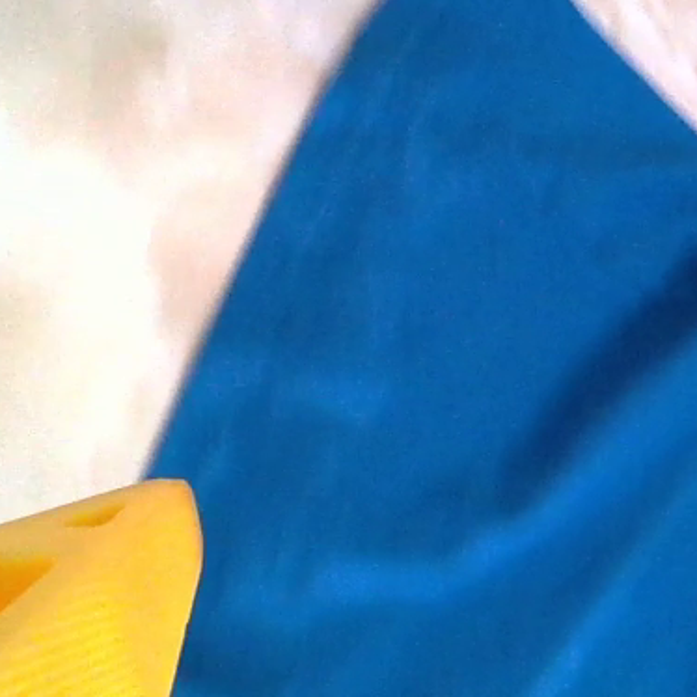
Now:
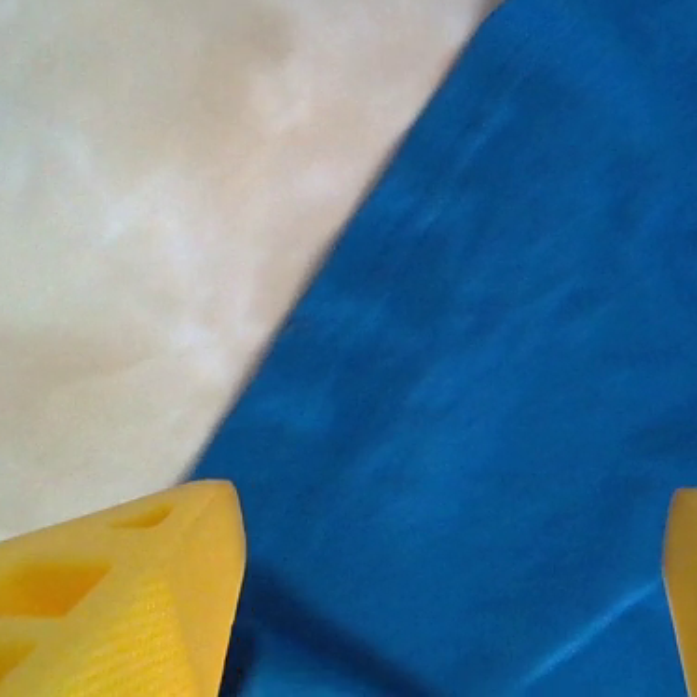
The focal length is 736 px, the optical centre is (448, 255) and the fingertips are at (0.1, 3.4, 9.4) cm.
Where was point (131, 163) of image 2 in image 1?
[34, 137]
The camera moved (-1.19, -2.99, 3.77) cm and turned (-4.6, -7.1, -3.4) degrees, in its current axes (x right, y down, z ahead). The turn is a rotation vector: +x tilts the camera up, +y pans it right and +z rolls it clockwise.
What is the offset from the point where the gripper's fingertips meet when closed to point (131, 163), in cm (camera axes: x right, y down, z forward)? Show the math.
Match in image 1: (34, 137)
Lens distortion: small
With the camera's turn undone = (34, 137) rotated by (4.6, 7.1, 3.4) degrees = (150, 63)
Shift in y = 63 - 163 = -100 px
Pixels from centre = 63 - 255 = -192 px
Depth = (focal length * move down - pixels from centre * move ahead) / shift = (736 * (-2.99) - (-192) * 3.77) / (-100) = (-2200.64 - (-723.84)) / (-100) = -1476.8 / (-100) = 14.8 cm
Right of the camera = (x - centre x) * depth / focal length = (131 - 448) * 14.8 / 736 = -6.4 cm
Down from the camera = (y - centre y) * depth / focal length = (163 - 255) * 14.8 / 736 = -1.9 cm
From the fingertips = (right, down, depth) - fingertips = (-6.4, -1.9, 14.8) - (0.1, 3.4, 9.4) = (-6.5, -5.3, 5.4) cm
Between the fingers? no
